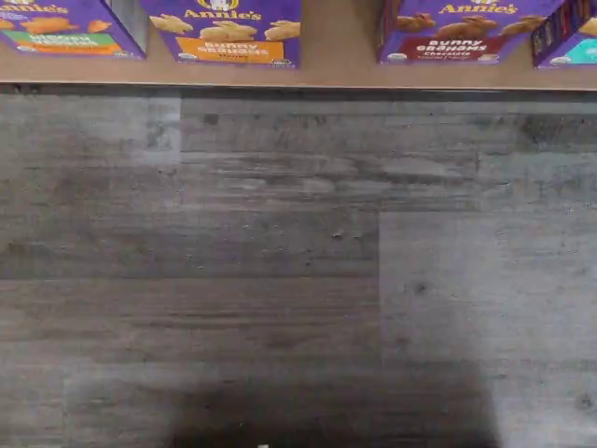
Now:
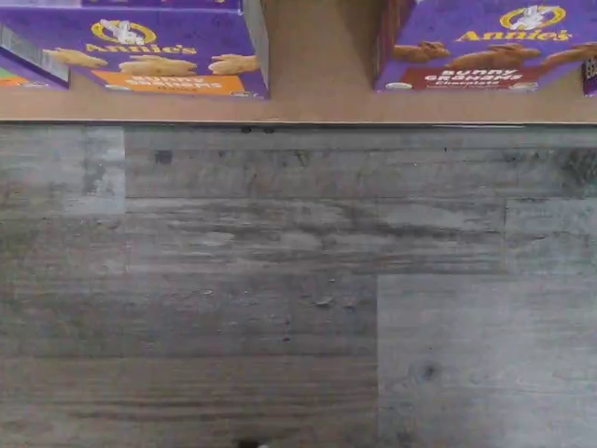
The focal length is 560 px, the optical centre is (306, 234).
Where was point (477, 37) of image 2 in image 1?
[453, 10]
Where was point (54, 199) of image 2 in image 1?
[123, 152]
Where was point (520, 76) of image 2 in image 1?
[484, 46]
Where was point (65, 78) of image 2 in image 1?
[144, 50]
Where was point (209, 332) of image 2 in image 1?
[246, 258]
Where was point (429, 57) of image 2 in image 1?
[420, 27]
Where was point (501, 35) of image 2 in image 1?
[469, 8]
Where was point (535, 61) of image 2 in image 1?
[495, 31]
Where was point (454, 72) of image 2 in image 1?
[438, 42]
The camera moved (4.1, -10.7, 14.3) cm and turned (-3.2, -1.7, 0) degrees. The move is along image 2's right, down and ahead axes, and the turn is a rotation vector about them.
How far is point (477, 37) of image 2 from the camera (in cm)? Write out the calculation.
Match in image 1: (453, 10)
Lens distortion: small
Corrected for the turn = (453, 10) rotated by (3.2, 1.7, 0) degrees = (475, -29)
Parallax in y = -29 - 37 = -66 px
Pixels from centre = -29 - 234 = -263 px
Depth = (focal length * move down - pixels from centre * move ahead) / parallax = (560 * (-10.7) - (-263) * 14.3) / (-66) = (-5992 - (-3760.9)) / (-66) = -2231.1 / (-66) = 33.8 cm
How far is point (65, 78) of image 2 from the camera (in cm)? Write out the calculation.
Match in image 1: (144, 50)
Lens distortion: small
Corrected for the turn = (144, 50) rotated by (3.2, 1.7, 0) degrees = (159, 16)
Parallax in x = 159 - 65 = 94 px
Pixels from centre = 159 - 306 = -147 px
Depth = (focal length * move right - pixels from centre * move ahead) / parallax = (560 * 4.1 - (-147) * 14.3) / 94 = (2296 - (-2102.1)) / 94 = 4398.1 / 94 = 46.8 cm
